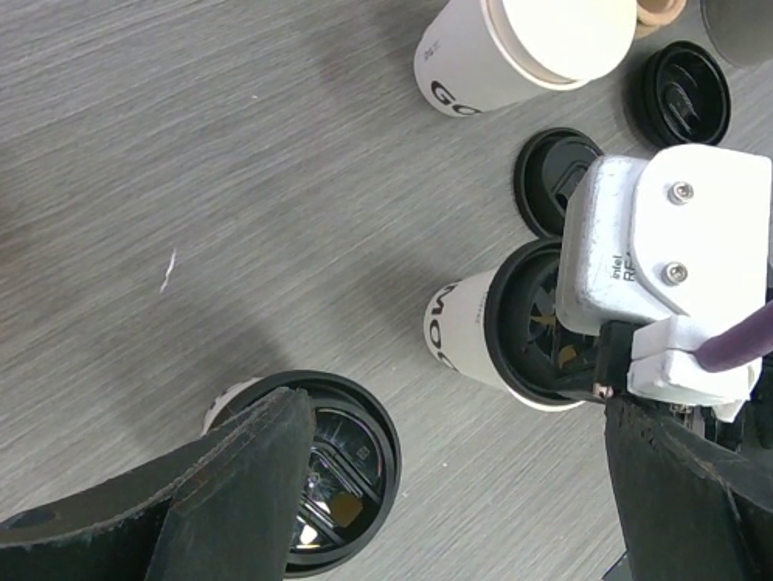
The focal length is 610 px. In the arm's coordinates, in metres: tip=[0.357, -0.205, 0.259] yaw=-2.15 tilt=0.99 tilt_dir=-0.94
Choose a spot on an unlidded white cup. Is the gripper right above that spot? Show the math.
Unlidded white cup: at (542, 20)
Going straight down, the gripper lands at: (263, 363)
Error right in the image: about 0.107 m
Error up in the image: about 0.173 m
Image right, in the arm's axes = (cos(yaw), sin(yaw)) = (cos(-2.15), sin(-2.15)) = (-0.547, -0.837)
Image up, in the arm's axes = (-sin(yaw), cos(yaw)) = (0.837, -0.547)
Move = error right * image right + error up * image up = 0.107 * (-0.547, -0.837) + 0.173 * (0.837, -0.547) = (0.086, -0.184) m
Target = tip + move = (0.357, -0.205) + (0.086, -0.184) = (0.443, -0.389) m
Distance to move = sqrt(0.086^2 + (-0.184)^2) = 0.203 m
Lined up (within 0.02 m)? 0.203 >= 0.02, so no
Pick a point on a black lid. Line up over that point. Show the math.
Black lid: at (677, 104)
Going straight down, the gripper lands at: (263, 363)
Error right in the image: about 0.320 m
Error up in the image: about 0.207 m
Image right, in the arm's axes = (cos(yaw), sin(yaw)) = (cos(-2.15), sin(-2.15)) = (-0.547, -0.837)
Image up, in the arm's axes = (-sin(yaw), cos(yaw)) = (0.837, -0.547)
Move = error right * image right + error up * image up = 0.320 * (-0.547, -0.837) + 0.207 * (0.837, -0.547) = (-0.002, -0.381) m
Target = tip + move = (0.357, -0.205) + (-0.002, -0.381) = (0.355, -0.586) m
Distance to move = sqrt((-0.002)^2 + (-0.381)^2) = 0.381 m
Lined up before moving (within 0.02 m)? 0.381 >= 0.02, so no
